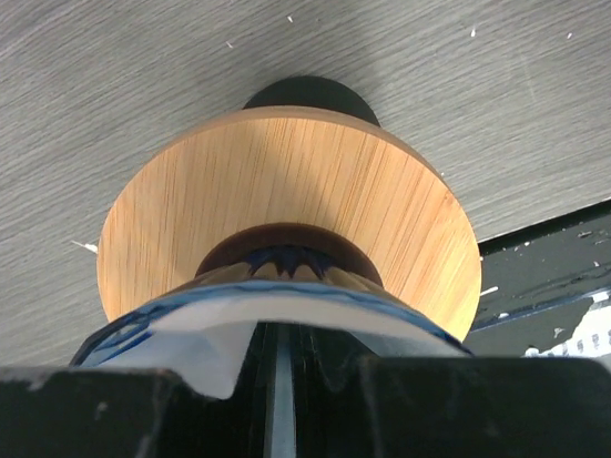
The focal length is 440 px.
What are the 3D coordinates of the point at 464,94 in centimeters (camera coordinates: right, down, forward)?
(8.7, -7.4, 24.4)

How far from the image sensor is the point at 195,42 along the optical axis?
23.2cm

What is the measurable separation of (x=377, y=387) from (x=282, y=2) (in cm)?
22.8

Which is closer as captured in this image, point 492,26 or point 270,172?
point 270,172

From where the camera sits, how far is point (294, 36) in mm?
230

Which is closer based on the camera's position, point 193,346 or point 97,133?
point 193,346

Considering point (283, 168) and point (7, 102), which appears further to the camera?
point (7, 102)

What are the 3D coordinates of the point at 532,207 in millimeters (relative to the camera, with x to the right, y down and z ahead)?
(143, -13, 277)

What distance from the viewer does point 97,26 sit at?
228 millimetres

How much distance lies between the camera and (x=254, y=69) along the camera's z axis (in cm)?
23.8

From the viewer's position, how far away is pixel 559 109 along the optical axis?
0.810 feet

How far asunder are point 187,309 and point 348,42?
0.620 ft

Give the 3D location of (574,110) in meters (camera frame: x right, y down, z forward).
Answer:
(0.150, -0.066, 0.247)

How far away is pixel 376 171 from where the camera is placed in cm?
11.0

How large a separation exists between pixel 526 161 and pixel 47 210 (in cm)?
30.4

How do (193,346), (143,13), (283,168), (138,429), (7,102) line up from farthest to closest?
(7,102)
(143,13)
(283,168)
(193,346)
(138,429)

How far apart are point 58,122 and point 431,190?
23.2 centimetres

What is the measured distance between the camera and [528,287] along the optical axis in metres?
0.31

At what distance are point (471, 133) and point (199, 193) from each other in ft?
0.64

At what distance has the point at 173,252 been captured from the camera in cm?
12.0

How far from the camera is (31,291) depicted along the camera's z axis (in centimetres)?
31.6

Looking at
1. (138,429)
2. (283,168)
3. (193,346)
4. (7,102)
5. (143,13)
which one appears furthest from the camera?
(7,102)

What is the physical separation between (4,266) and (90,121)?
0.14 metres
